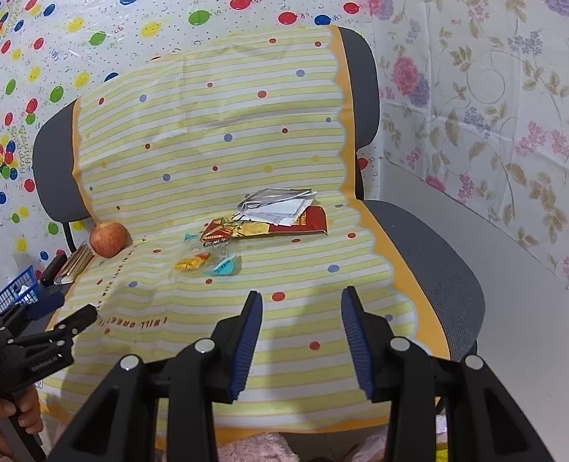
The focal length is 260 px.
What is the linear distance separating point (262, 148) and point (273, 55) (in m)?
0.179

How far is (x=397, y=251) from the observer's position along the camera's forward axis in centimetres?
30.8

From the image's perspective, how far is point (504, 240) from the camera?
37.3 centimetres

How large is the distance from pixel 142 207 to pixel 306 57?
423mm

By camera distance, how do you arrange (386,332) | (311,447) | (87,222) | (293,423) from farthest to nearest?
(87,222) > (311,447) > (293,423) > (386,332)

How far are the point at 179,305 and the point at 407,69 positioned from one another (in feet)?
2.288

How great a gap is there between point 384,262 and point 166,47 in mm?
655

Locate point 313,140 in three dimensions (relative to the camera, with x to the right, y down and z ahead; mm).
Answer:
(50, -162, 438)

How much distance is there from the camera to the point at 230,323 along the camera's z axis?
0.095 meters

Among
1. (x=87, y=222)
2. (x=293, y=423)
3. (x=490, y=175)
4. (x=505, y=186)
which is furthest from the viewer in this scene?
(x=87, y=222)

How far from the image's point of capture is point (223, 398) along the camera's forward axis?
0.211 feet

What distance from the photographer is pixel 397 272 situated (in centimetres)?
27.9

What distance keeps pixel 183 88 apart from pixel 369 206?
1.298 feet

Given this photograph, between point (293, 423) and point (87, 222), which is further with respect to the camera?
point (87, 222)

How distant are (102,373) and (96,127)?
1.471 feet

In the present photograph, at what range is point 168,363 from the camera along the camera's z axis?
0.232 feet

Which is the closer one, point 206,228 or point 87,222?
point 206,228

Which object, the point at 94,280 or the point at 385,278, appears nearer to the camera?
the point at 385,278

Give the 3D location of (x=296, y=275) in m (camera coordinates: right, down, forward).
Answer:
(0.014, 0.056, 0.315)

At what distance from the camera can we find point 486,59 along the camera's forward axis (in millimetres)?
276

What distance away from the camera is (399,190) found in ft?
2.374

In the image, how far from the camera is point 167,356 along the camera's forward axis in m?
0.222

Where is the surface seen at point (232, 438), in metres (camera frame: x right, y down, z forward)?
(-0.050, 0.183, 0.168)
